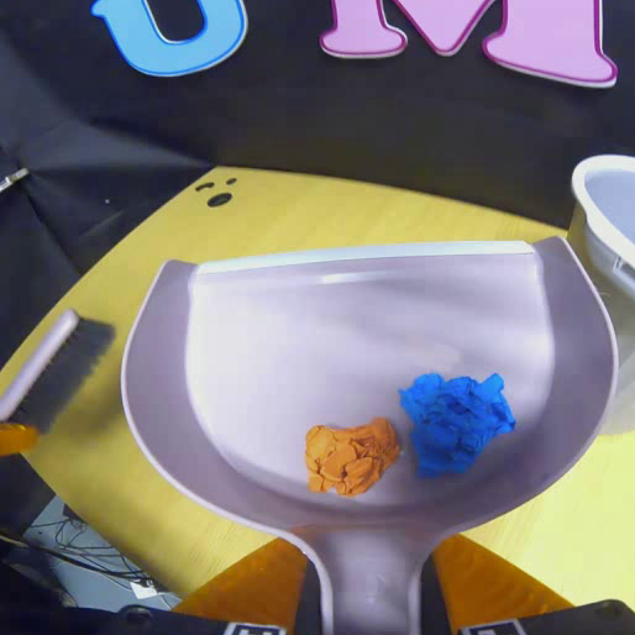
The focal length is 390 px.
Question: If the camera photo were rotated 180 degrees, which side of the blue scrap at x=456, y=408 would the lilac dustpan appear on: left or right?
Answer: right

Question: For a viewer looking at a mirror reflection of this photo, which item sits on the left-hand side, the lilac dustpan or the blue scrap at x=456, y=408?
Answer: the blue scrap

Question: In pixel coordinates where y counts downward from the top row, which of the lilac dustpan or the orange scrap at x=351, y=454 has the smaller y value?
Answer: the lilac dustpan

